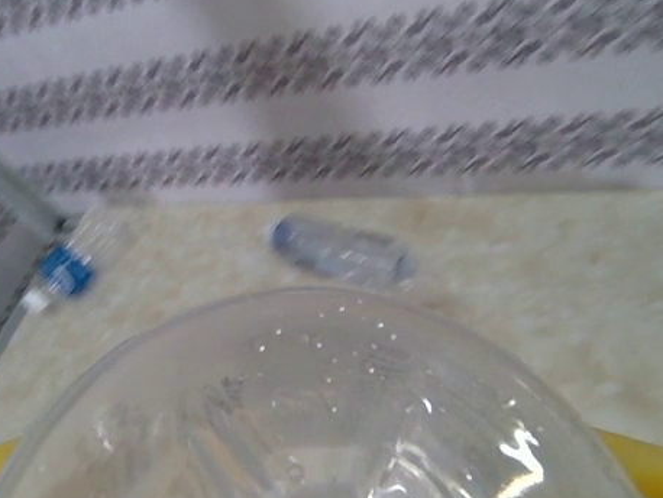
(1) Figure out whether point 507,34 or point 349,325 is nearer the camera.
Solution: Point 349,325
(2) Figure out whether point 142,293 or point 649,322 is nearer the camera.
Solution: Point 649,322
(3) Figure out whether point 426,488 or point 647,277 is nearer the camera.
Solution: Point 426,488
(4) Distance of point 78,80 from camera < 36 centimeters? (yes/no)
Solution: No
